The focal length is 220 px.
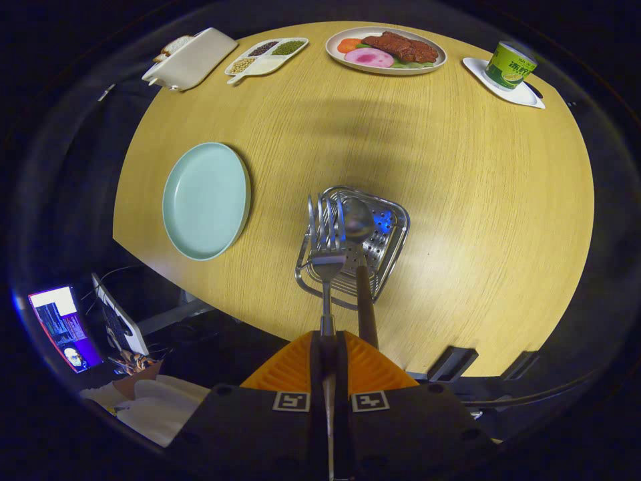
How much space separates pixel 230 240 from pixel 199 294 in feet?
0.53

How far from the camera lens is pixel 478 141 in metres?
0.21

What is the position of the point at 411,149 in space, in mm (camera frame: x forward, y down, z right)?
(245, -138, 117)

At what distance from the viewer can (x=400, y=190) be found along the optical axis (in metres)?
0.26

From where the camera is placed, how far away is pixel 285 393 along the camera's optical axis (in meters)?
0.06

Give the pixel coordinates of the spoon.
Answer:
(360,268)

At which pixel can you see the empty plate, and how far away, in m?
(205, 198), 0.325 m

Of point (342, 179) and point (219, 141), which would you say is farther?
point (219, 141)

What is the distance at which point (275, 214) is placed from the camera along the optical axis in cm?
30.3

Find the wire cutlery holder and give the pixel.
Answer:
[389, 226]

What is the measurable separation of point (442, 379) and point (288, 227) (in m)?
0.39

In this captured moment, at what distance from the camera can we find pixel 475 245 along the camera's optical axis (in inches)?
9.35

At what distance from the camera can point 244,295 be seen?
0.34 m

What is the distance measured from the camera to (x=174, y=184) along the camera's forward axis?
326 mm

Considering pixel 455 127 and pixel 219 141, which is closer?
pixel 455 127

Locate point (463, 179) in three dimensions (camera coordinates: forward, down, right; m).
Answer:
(0.231, -0.094, 0.185)

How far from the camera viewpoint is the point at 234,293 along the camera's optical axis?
1.118 ft

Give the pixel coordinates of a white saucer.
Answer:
(523, 95)

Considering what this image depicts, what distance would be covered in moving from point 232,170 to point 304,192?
4.94 inches

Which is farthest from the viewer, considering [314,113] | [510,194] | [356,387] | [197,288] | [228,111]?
[197,288]

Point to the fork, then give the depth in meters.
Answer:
(326, 258), 0.159 meters

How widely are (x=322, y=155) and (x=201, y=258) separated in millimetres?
257

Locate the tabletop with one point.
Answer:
[487, 200]
